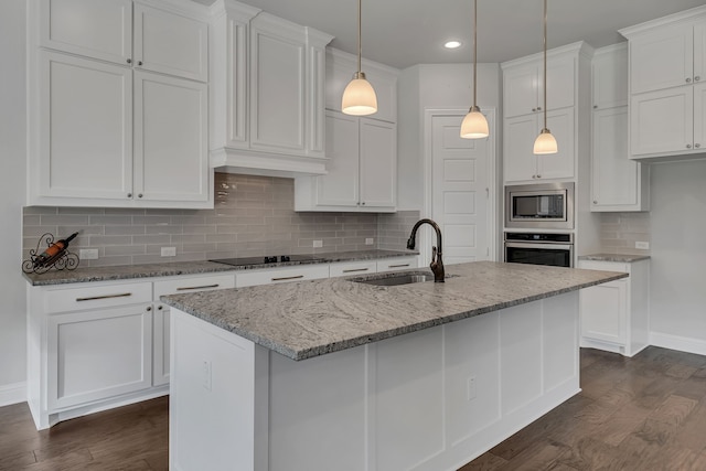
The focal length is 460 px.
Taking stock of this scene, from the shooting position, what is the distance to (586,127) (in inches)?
172

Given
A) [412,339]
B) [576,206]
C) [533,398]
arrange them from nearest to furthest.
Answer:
[412,339] → [533,398] → [576,206]

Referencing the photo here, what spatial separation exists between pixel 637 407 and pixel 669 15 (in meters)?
3.03

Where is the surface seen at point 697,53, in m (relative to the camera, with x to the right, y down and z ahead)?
(2.72, -1.44, 3.61)

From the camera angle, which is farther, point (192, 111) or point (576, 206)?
point (576, 206)

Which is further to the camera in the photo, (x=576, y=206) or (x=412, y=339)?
(x=576, y=206)

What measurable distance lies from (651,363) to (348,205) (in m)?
3.00

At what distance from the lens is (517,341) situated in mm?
2590

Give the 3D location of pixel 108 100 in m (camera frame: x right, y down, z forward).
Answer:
(-1.62, -0.89, 3.03)

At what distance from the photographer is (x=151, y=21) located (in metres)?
3.20

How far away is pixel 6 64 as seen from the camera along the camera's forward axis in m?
3.00

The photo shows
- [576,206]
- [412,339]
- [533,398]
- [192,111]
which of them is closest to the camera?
[412,339]

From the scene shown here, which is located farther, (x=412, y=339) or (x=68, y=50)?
(x=68, y=50)

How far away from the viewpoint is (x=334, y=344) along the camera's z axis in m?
1.29

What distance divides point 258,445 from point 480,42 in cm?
392

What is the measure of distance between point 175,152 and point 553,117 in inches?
135

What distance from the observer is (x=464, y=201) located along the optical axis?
4.74 m

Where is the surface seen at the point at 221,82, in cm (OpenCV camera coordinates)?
(-100, -117, 348)

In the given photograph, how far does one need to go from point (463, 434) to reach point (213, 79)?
2.98 m

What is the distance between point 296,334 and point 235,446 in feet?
1.81

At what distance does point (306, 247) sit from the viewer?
14.9 ft

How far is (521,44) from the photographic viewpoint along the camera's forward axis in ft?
13.9

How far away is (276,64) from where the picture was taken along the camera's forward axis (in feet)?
12.3
